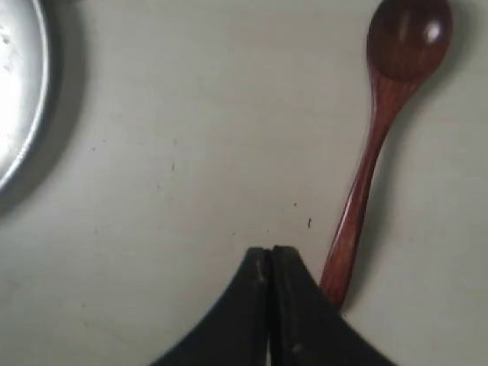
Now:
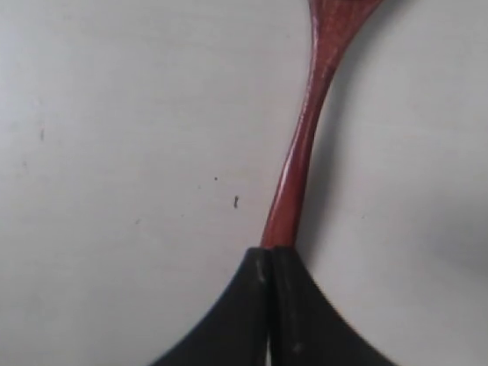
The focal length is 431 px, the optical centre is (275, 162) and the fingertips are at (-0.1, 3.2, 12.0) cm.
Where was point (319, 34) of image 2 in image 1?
[377, 103]
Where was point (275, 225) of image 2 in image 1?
[339, 242]
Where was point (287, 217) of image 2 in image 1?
[349, 238]
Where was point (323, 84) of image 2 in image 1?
[381, 139]
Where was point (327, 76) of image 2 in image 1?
[383, 132]
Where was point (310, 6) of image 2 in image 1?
[371, 85]
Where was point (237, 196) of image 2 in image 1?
[310, 218]
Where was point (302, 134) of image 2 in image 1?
[362, 174]
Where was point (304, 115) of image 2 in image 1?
[364, 160]
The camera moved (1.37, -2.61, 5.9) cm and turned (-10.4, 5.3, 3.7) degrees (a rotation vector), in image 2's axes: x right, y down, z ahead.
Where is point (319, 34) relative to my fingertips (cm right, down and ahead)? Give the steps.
Match in image 1: (377, 103)
Lens distortion: small
Corrected for the turn = (377, 103) rotated by (10.4, -5.3, -3.7) degrees = (332, 17)
Shift in y = 17 - 34 = -17 px
Pixels from centre = 17 - 162 = -145 px
Depth = (focal length * move down - pixels from centre * move ahead) / shift = (431 * (-2.61) - (-145) * 5.9) / (-17) = (-1124.91 - (-855.5)) / (-17) = -269.41 / (-17) = 15.8 cm
Right of the camera = (x - centre x) * depth / focal length = (319 - 275) * 15.8 / 431 = 1.6 cm
Down from the camera = (y - centre y) * depth / focal length = (34 - 162) * 15.8 / 431 = -4.7 cm
Offset = (right, down, depth) - fingertips = (1.6, -4.7, 15.8) - (-0.1, 3.2, 12.0) = (1.7, -7.9, 3.8) cm
Would closing now pinch that exact spot? no
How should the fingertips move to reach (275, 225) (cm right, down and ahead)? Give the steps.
Match in image 1: (339, 242)
Lens distortion: small
Corrected for the turn = (339, 242) rotated by (10.4, -5.3, -3.7) degrees = (300, 160)
Shift in y = 160 - 225 = -65 px
Pixels from centre = 160 - 162 = -2 px
Depth = (focal length * move down - pixels from centre * move ahead) / shift = (431 * (-2.61) - (-2) * 5.9) / (-65) = (-1124.91 - (-11.8)) / (-65) = -1113.11 / (-65) = 17.1 cm
Right of the camera = (x - centre x) * depth / focal length = (275 - 275) * 17.1 / 431 = 0.0 cm
Down from the camera = (y - centre y) * depth / focal length = (225 - 162) * 17.1 / 431 = 2.5 cm
Offset = (right, down, depth) - fingertips = (0.0, 2.5, 17.1) - (-0.1, 3.2, 12.0) = (0.1, -0.7, 5.1) cm
Would closing now pinch that exact spot? no
